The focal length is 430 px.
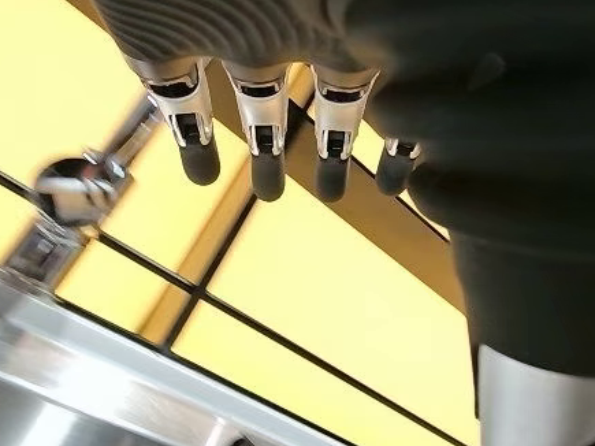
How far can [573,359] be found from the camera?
0.063m

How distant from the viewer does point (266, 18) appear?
72 mm

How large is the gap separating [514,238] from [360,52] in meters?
0.034

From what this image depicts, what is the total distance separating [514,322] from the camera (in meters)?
0.065

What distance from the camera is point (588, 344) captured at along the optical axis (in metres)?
0.061

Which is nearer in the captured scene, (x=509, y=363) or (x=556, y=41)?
(x=556, y=41)

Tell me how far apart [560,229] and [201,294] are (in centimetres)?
81.2

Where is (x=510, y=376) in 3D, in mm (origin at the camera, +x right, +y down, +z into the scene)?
(35, 26, 70)

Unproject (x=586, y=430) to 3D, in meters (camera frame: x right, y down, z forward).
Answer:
(0.047, 0.034, 0.067)

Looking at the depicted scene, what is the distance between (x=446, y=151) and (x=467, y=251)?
0.016 metres

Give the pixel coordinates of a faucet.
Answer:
(80, 184)

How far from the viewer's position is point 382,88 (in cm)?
6.5

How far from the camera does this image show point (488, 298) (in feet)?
0.221

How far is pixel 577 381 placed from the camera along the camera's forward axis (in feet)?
0.209

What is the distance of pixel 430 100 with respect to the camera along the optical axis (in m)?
0.059
